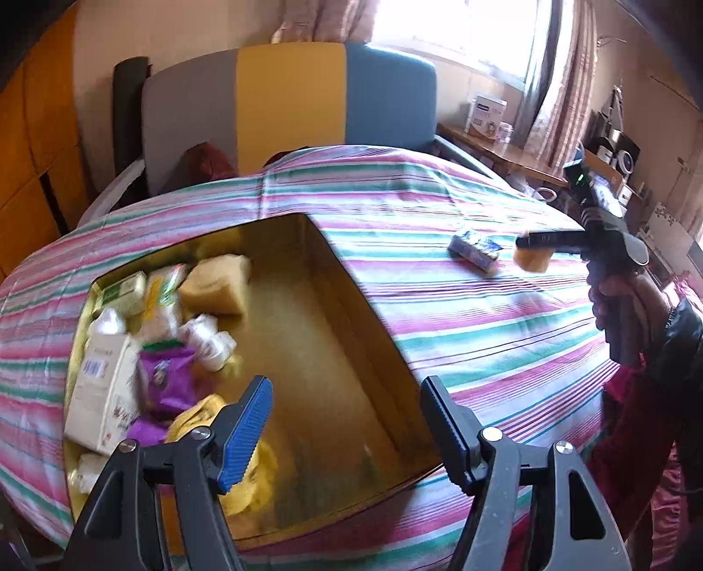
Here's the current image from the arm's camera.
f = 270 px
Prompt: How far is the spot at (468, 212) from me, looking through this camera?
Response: 45.6 cm

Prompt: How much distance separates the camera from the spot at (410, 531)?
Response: 14.3 cm

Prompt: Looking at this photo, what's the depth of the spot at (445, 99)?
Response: 101.4 cm

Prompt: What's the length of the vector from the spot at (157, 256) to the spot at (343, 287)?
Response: 20.9 cm

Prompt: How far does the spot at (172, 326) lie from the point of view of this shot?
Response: 20.7 cm

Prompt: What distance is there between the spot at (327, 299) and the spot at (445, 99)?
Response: 139.1 cm

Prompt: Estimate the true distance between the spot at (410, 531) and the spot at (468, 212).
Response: 50.2 cm

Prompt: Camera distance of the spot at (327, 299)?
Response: 27.4 cm

